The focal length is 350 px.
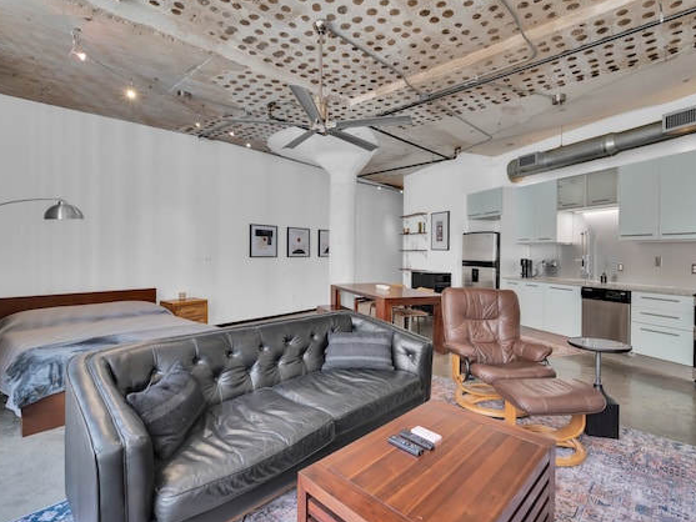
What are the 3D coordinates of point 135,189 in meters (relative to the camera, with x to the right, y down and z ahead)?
(-3.06, -1.04, 5.27)

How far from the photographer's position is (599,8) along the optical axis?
97.6 inches

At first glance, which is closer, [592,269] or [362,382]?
[362,382]

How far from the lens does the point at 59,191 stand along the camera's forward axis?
4652mm

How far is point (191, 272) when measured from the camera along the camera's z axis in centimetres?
586

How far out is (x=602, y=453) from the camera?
228cm

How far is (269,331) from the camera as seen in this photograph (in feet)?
8.56

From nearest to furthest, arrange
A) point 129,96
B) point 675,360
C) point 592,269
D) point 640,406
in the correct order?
point 640,406
point 675,360
point 129,96
point 592,269

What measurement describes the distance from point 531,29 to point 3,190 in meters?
5.77

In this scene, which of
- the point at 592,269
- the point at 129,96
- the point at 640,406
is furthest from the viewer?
the point at 592,269

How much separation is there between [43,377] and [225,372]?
1.54m

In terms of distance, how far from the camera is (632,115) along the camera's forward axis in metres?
4.41

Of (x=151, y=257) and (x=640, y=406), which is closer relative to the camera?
(x=640, y=406)

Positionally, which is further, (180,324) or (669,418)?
(180,324)

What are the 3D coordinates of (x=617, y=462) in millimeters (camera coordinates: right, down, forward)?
(1718, 1283, 2183)

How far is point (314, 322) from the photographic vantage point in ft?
9.59

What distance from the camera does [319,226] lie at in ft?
25.4

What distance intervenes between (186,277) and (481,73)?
5.03m

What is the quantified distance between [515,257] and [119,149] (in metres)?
6.27

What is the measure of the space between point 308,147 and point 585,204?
4236 mm

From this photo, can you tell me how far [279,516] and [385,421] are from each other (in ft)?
2.87

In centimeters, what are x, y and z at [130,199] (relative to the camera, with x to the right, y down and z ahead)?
(-311, -89, 523)

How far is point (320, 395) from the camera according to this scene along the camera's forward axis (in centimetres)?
227
